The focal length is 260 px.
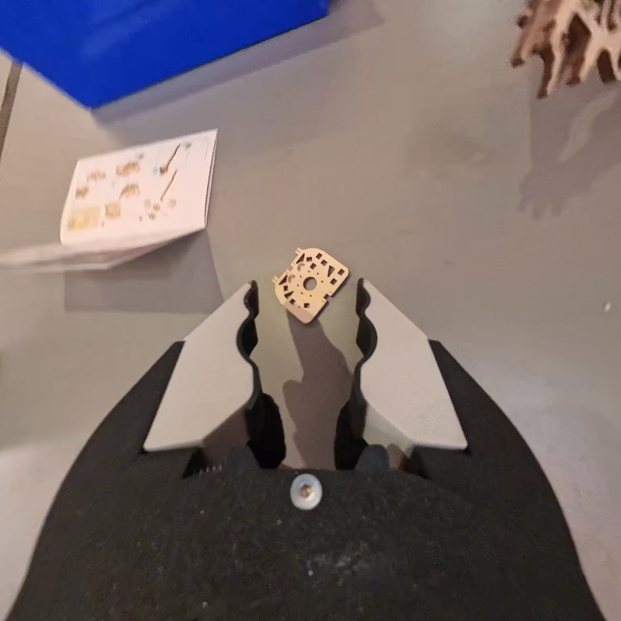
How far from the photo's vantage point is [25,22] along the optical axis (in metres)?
0.198

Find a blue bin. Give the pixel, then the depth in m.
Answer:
(161,43), 0.221 m

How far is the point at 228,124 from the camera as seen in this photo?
0.730 ft

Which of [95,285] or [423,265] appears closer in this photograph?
[423,265]

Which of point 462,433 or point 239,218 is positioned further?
point 239,218

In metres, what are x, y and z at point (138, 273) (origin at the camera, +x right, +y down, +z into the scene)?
(-0.146, -0.032, 0.222)

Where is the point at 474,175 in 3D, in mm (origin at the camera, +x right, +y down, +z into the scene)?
(100, -82, 159)

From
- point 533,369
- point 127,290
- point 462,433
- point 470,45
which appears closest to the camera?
point 462,433

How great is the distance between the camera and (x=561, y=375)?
12.9cm

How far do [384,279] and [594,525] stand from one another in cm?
14.8

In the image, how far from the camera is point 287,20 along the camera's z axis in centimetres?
21.1

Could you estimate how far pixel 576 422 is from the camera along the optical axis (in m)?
0.124

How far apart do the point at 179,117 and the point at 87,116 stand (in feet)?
0.430

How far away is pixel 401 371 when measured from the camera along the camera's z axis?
8.1 centimetres

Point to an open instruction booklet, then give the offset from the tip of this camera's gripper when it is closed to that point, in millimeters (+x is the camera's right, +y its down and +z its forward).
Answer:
(141, 191), offset (-152, -92, 81)

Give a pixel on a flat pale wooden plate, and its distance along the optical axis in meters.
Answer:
(310, 285), 0.177 meters

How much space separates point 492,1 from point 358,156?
5.25 inches

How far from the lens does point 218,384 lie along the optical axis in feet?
0.250

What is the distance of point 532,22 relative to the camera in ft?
0.270

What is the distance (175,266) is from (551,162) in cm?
25.9
